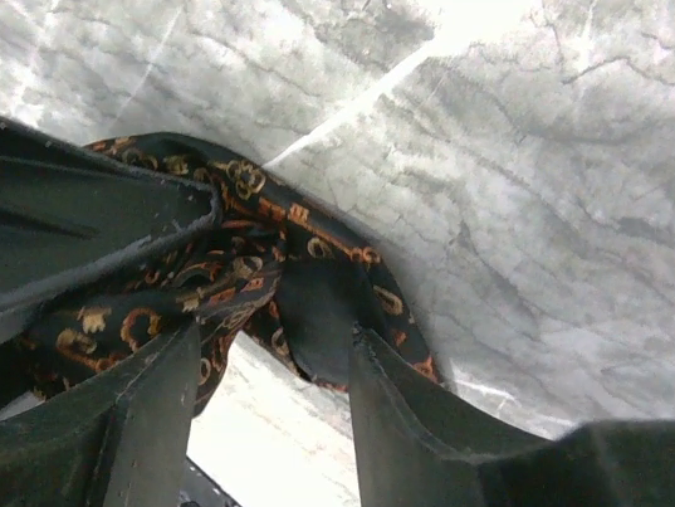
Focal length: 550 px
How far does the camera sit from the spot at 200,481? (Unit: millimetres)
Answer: About 368 mm
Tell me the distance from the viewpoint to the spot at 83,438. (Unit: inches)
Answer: About 2.7 in
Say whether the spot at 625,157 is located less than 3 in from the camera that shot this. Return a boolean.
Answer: False
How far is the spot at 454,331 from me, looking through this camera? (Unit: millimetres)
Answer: About 143 mm
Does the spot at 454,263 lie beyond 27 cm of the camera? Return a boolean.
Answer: False
